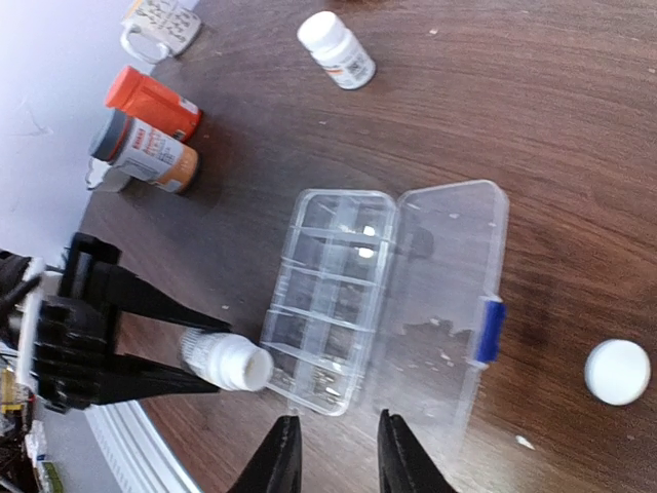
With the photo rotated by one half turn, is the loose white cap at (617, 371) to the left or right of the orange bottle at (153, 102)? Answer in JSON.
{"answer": "left"}
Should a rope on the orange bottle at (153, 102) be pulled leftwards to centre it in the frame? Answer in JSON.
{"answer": "no"}
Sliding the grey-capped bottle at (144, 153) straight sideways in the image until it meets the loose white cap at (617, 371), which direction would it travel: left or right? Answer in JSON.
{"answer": "right"}
